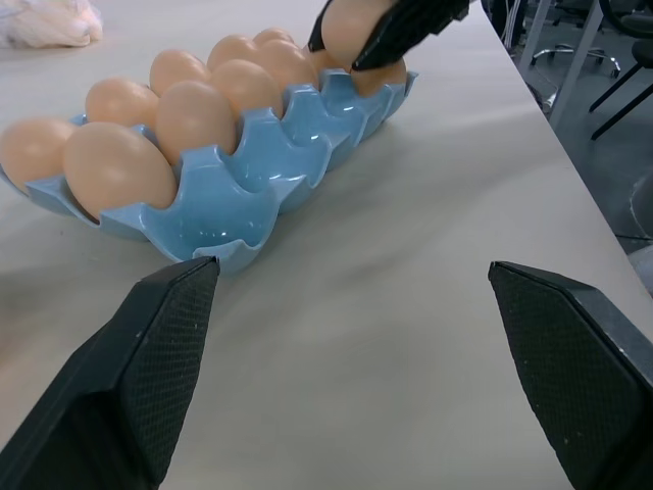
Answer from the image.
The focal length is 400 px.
### State how much farther from the camera point column 266, row 165 is than point column 154, row 349. (Unit: cm) No need to be exact. Just the number.
13

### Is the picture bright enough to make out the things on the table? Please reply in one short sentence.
Yes, the table and the things on it are clearly lit.

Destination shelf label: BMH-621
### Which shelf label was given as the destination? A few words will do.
Shelf label BMH-621

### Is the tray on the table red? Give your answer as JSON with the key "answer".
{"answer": "no"}

### Please report the distance between the lens and the carton located at column 234, row 210. (Unit: cm) No need to be exact. Just the number.
17

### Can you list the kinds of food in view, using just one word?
Eggs

